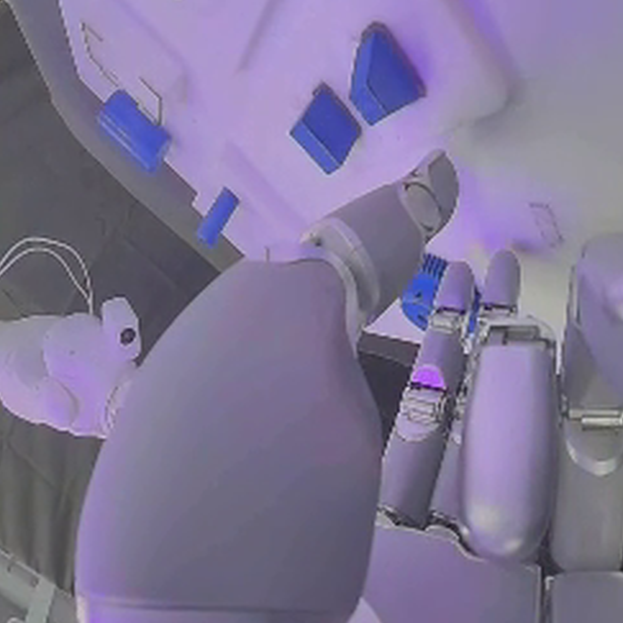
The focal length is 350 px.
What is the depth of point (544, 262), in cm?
13.6
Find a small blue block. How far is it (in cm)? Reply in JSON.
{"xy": [383, 83], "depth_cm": 9.0}
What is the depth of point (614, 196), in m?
0.091
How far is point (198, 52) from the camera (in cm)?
14.5
